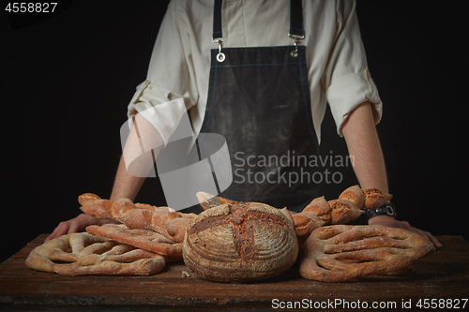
spatial distance the round bread loaf at (240, 243) to the spot at (347, 69) (meters):
0.7
measured depth of the flour dusted bread at (93, 257) (meters):
1.3
closer one (the spot at (204, 121), the round bread loaf at (240, 243)):
round bread loaf at (240, 243)
the spot at (201, 250)/the spot at (347, 69) farther from lens:
spot at (347, 69)
the spot at (201, 250)–the flour dusted bread at (93, 257) distance (meters):
0.2
the spot at (204, 121) / the long loaf of bread at (138, 215) distance (meters):
0.5
the long loaf of bread at (138, 215) distance to camera (meters):
1.3
the spot at (238, 245) depth (from camera) (meters):
1.2
